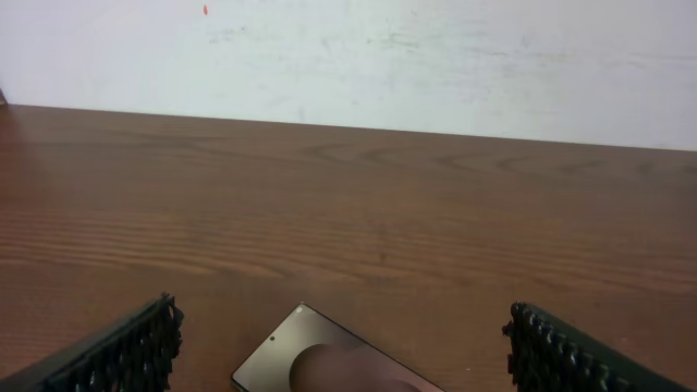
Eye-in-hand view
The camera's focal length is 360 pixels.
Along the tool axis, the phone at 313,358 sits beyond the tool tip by 0.10 m.
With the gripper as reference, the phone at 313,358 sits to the left.
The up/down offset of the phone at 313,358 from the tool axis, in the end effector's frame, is 0.14 m down.
